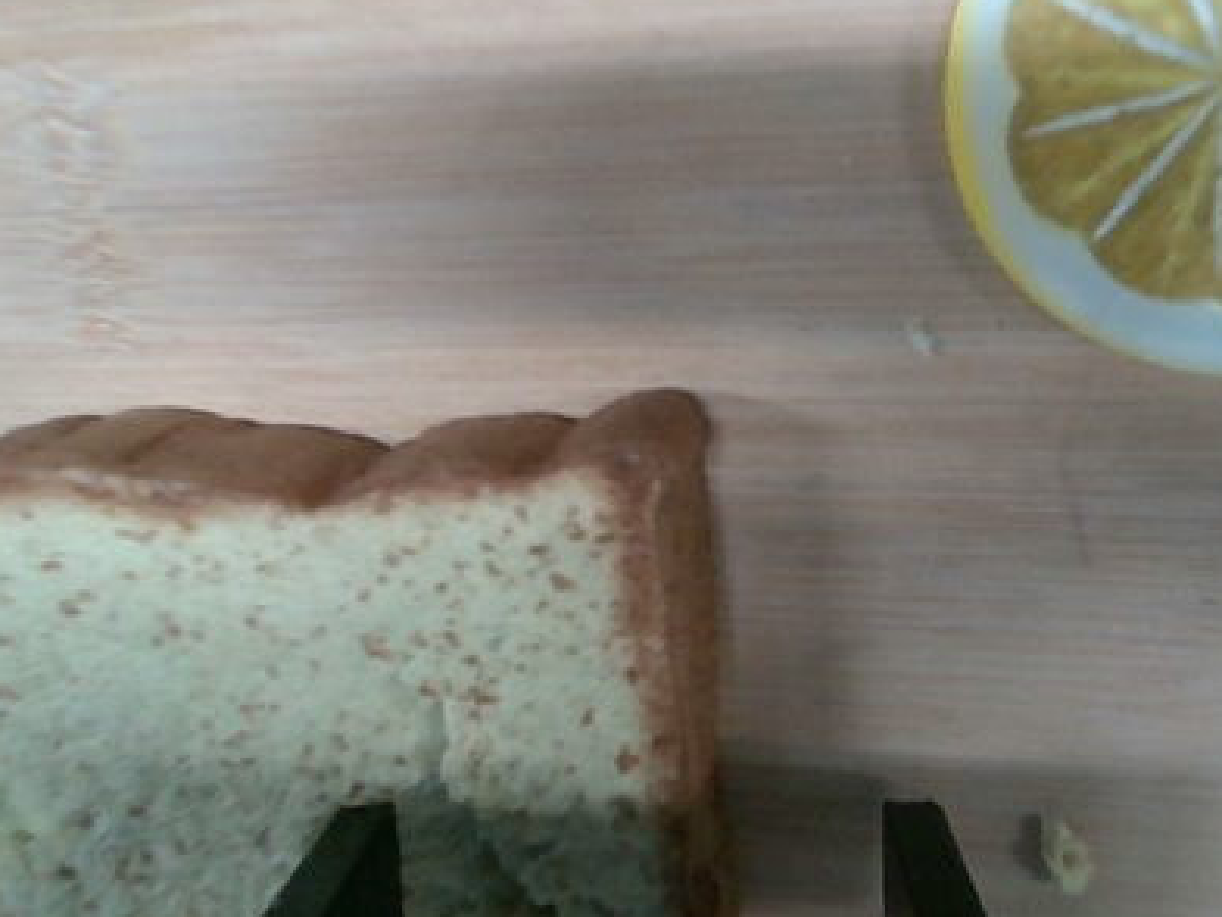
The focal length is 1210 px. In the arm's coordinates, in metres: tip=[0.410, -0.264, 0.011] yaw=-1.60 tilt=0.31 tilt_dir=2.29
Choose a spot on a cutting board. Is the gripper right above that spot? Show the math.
Cutting board: pixel (384, 157)
Spot straight below the gripper: (641, 849)
Gap right in the picture ≈ -0.030 m
Gap up in the picture ≈ 0.091 m
Picture right, in the arm's axes = (cos(yaw), sin(yaw)) = (cos(-1.60), sin(-1.60)) = (-0.029, -1.000)
Picture up, in the arm's axes = (-sin(yaw), cos(yaw)) = (1.000, -0.029)
Move = gap right · picture right + gap up · picture up = -0.030 · (-0.029, -1.000) + 0.091 · (1.000, -0.029) = (0.092, 0.027) m
Goal = tip + move = (0.410, -0.264) + (0.092, 0.027) = (0.502, -0.237) m
Length of the move = √(0.092² + 0.027²) = 0.096 m
Lined up (within 0.02 m)? 0.096 ≥ 0.02, so no
